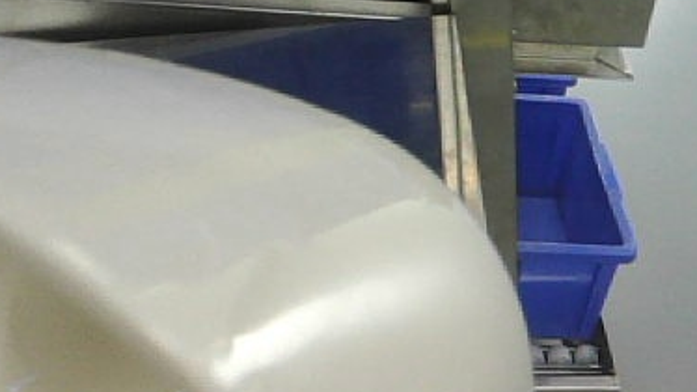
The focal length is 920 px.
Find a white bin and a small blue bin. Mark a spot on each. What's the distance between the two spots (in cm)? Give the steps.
White bin: at (168, 290), depth ≈ 7.3 cm
Small blue bin: at (567, 195), depth ≈ 140.7 cm
Offset across the image ≈ 17.2 cm
Depth offset = 140.7 − 7.3 = 133.4 cm
Total distance = √(offset across the image² + depth offset²) = √(17.2² + 133.4²) = 134.5 cm
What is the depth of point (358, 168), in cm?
10.6
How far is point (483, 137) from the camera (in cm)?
75.3
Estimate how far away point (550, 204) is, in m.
1.498
